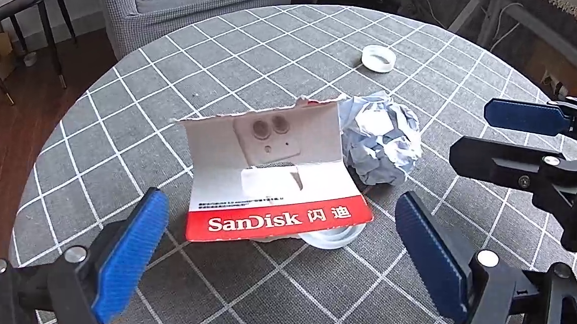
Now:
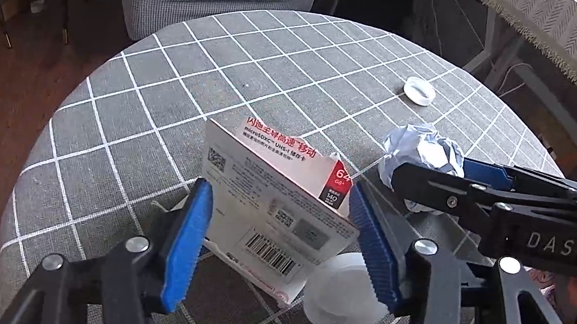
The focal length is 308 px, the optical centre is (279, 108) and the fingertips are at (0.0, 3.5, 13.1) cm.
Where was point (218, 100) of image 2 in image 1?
[170, 115]
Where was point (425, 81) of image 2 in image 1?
[386, 47]
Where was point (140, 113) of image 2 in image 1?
[104, 141]
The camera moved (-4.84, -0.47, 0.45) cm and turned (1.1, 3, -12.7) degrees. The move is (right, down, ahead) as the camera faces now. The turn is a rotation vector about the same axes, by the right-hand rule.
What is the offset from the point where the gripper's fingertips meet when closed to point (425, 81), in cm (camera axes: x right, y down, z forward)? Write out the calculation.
Same point in image 1: (386, 47)
Lens distortion: too large to triangulate
Estimated depth ≈ 27.0 cm
Right of the camera ≈ 14.0 cm
Down from the camera ≈ -2.5 cm
Offset = (right, down, depth) - fingertips = (14.0, -2.5, 27.0) - (0.0, 3.5, 13.1) = (14.0, -6.0, 13.9) cm
Between the fingers? no
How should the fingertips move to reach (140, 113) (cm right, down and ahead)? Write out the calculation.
Same point in image 1: (104, 141)
Lens distortion: too large to triangulate
Estimated depth ≈ 18.0 cm
Right of the camera ≈ -8.8 cm
Down from the camera ≈ 0.3 cm
Offset = (right, down, depth) - fingertips = (-8.8, 0.3, 18.0) - (0.0, 3.5, 13.1) = (-8.8, -3.2, 4.9) cm
Between the fingers? no
